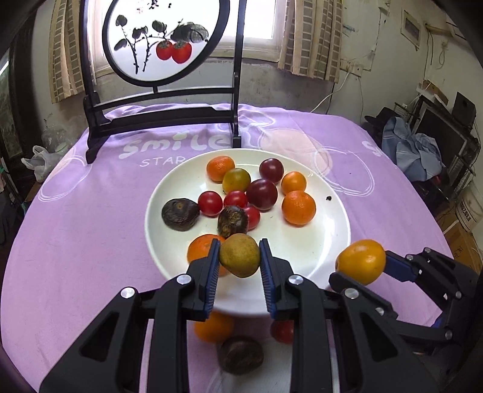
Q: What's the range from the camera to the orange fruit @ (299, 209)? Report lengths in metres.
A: It's roughly 0.217 metres from the lens.
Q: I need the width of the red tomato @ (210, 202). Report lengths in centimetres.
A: Probably around 2.9 centimetres.
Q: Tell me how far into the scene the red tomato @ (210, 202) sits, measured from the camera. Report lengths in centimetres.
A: 22.4 centimetres, roughly.
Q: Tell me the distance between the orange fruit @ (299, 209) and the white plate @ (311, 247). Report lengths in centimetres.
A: Around 5.1 centimetres, point to point.
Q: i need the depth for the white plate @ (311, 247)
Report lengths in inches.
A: Around 8.4 inches.
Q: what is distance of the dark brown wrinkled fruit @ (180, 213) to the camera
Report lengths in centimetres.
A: I'd estimate 21.0 centimetres.
